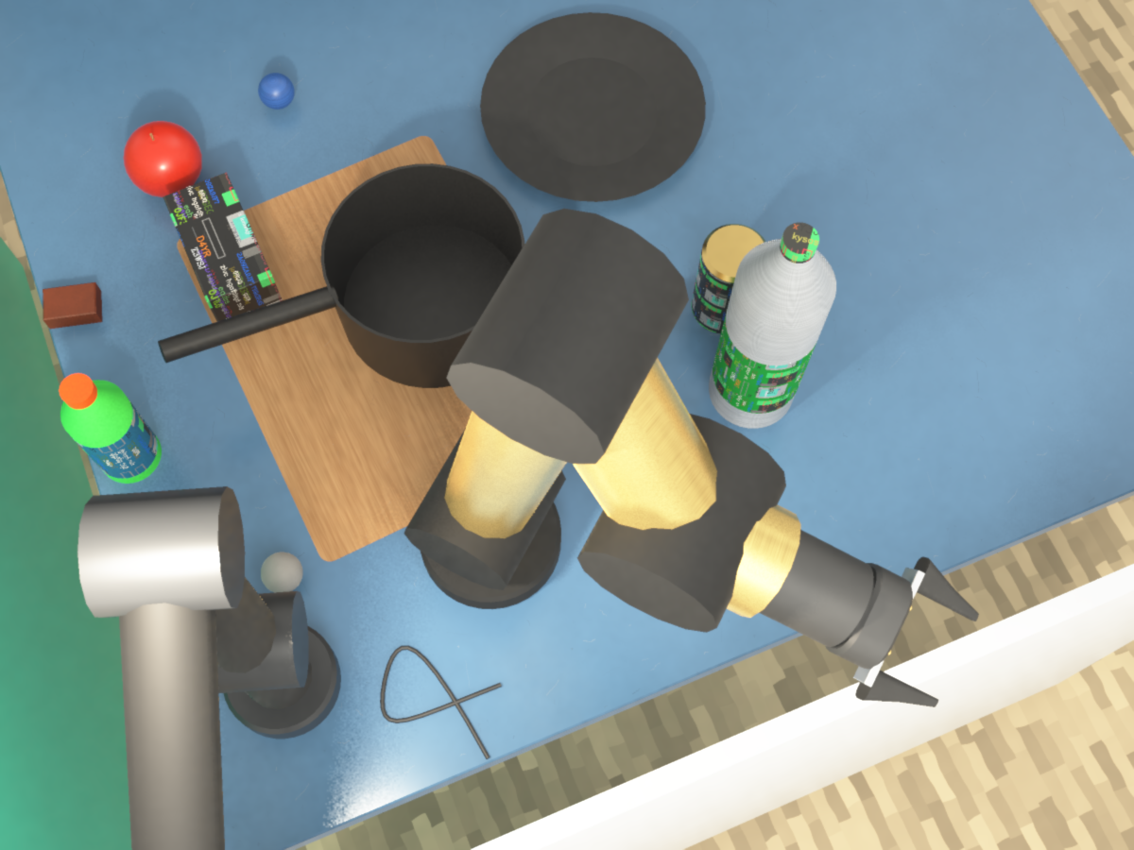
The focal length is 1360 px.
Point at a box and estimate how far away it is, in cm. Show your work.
Location: (222, 247)
Edge pixels: (190, 262), (253, 235)
Size in the image = √((253 - 190)² + (262 - 235)²) = 69 px
True size ≈ 6.9 cm
Depth = focal length × true size / size in the image = 1360 × 6.9 / 69 = 136.0 cm
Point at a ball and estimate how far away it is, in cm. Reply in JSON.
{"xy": [276, 91], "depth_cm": 149.6}
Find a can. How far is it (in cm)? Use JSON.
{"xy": [720, 272], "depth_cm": 131.8}
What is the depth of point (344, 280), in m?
1.429
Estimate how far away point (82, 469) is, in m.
2.340
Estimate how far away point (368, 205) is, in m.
1.392
